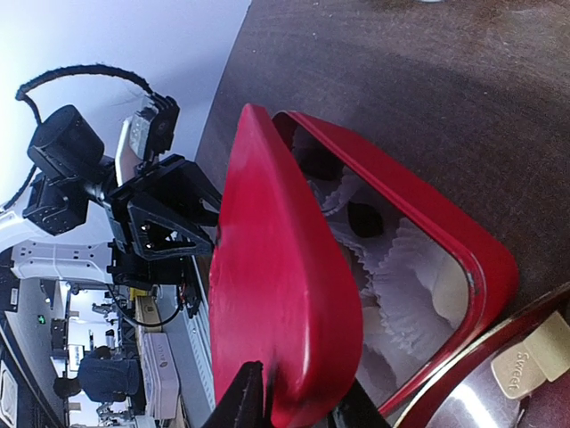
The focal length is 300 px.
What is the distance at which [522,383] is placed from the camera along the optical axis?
3.57 inches

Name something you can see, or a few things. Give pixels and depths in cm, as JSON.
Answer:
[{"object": "box", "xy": [463, 241], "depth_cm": 10.3}, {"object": "dark chocolate", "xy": [364, 218], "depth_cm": 19.3}]

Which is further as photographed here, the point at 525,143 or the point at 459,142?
the point at 459,142

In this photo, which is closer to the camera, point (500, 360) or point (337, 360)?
point (337, 360)

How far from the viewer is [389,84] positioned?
0.641ft

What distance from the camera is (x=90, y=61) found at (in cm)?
44.1

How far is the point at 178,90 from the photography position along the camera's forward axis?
55.2 centimetres

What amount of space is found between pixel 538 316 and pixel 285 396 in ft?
0.353

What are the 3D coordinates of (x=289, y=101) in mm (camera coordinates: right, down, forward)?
(0, -117, 307)

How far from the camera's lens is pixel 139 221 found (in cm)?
23.4

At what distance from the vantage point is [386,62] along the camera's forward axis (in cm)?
19.8

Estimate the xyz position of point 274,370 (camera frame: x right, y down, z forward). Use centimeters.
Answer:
(-0.4, 4.7, 8.1)

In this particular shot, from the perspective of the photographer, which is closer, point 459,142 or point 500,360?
point 500,360

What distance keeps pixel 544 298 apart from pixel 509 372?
0.038 meters

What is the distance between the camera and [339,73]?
24.3cm

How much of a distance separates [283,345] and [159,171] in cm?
23.7

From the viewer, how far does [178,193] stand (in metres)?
0.287

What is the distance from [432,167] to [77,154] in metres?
0.304
